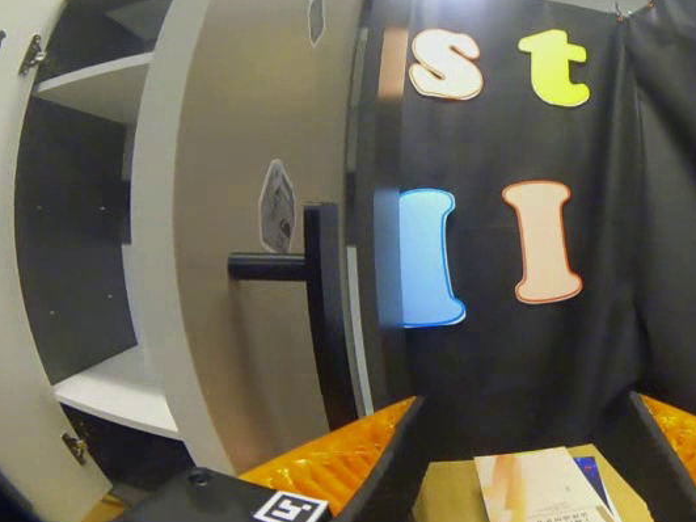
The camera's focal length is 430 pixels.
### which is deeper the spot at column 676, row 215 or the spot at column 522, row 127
The spot at column 522, row 127.

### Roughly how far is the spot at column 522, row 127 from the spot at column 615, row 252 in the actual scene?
42.5 cm.

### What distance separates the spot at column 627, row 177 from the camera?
84.6 cm.

